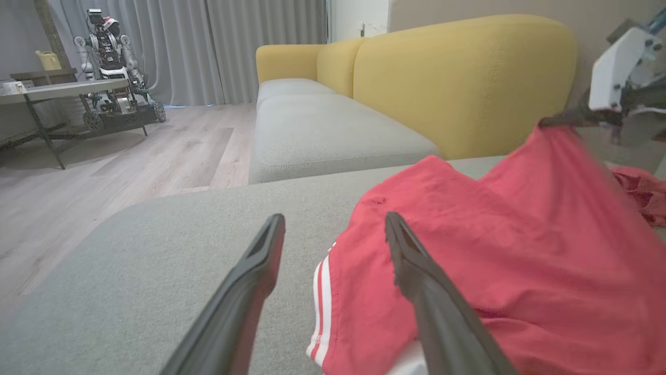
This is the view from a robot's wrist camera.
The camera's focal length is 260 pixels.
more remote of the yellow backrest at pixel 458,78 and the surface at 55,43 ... the surface at 55,43
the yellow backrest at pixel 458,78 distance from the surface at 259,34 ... 3.29 metres
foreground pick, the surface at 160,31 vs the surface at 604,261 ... the surface at 604,261
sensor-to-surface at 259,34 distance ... 3.18 metres
